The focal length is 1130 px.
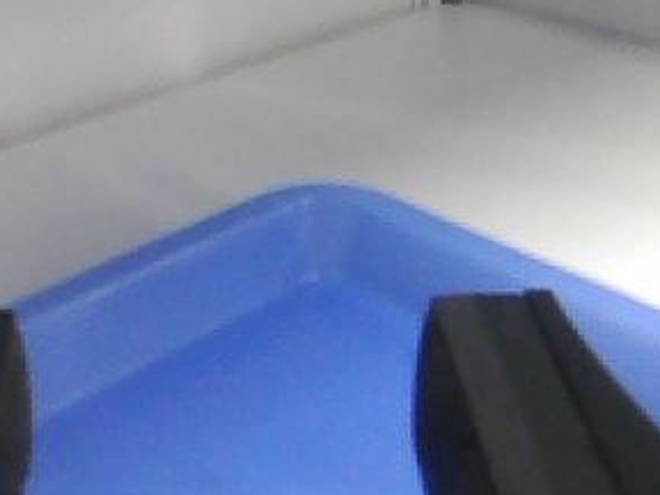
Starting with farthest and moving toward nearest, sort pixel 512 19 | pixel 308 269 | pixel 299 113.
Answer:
pixel 512 19, pixel 299 113, pixel 308 269

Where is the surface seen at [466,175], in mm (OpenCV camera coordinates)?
(63, -34, 530)

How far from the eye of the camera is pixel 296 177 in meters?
0.53

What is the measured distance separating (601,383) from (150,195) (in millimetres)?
424

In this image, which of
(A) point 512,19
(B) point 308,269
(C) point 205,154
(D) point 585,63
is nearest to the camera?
(B) point 308,269

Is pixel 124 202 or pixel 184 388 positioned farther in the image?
pixel 124 202

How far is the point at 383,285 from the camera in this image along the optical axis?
427 mm

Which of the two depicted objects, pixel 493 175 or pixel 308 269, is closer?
pixel 308 269

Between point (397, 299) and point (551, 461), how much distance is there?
33.4cm

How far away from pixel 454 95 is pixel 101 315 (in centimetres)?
29.1

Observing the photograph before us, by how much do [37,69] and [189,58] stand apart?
9.8 cm

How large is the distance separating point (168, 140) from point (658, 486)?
19.33 inches

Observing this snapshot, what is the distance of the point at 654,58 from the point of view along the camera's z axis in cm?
65.8

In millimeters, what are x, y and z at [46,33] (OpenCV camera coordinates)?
(-144, -108, 558)

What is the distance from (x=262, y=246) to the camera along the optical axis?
1.403ft

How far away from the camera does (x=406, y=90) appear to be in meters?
0.62

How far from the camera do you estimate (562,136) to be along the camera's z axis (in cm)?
56.9

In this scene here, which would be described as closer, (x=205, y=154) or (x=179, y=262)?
(x=179, y=262)

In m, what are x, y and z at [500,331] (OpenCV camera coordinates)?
(0.015, 0.007, 0.105)

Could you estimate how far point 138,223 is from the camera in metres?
0.49

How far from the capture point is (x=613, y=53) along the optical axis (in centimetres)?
66.3

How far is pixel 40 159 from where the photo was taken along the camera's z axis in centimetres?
54.4

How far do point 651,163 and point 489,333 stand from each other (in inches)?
18.05
